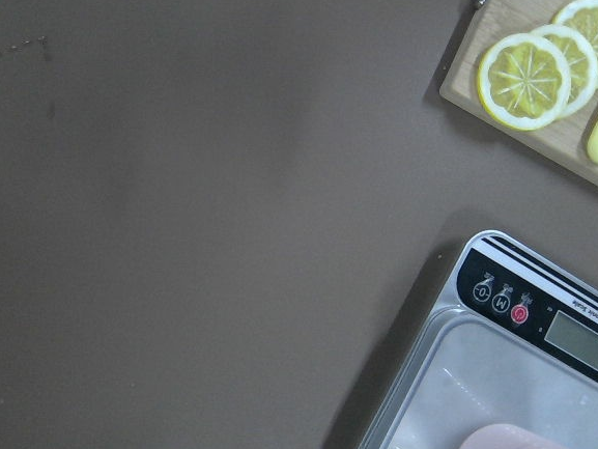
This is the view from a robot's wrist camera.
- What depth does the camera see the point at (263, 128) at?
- 0.292 meters
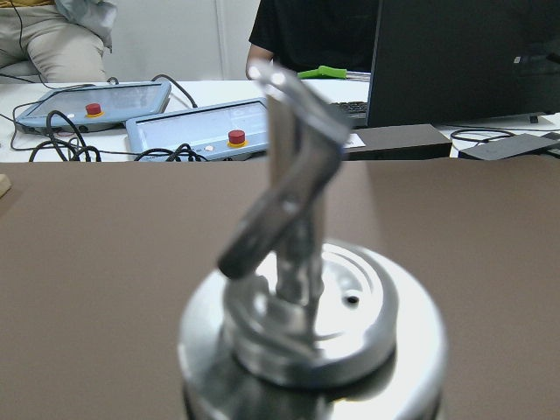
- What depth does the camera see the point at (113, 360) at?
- 0.262 meters
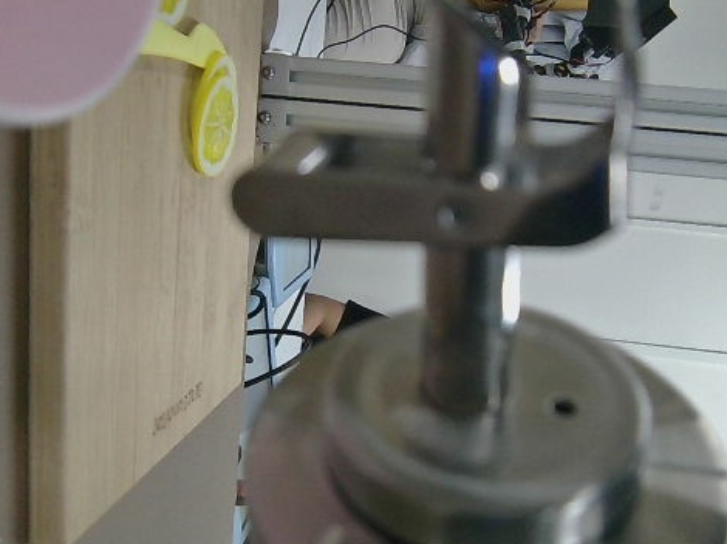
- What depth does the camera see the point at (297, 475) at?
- 0.136 meters
